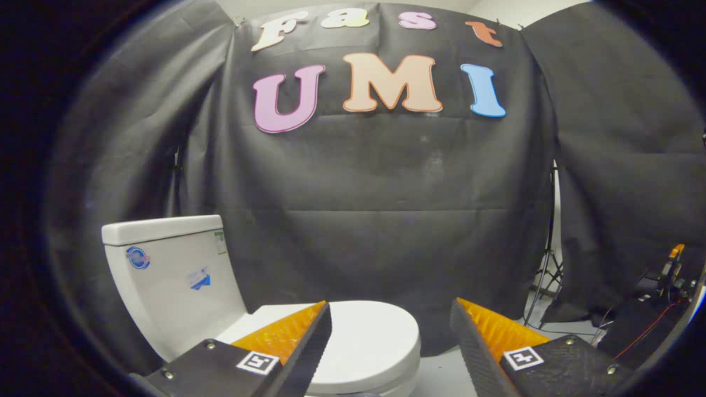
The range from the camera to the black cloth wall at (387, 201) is 0.764 m.
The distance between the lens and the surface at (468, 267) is 0.718 m.
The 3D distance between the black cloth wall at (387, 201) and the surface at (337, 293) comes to 0.420 m.
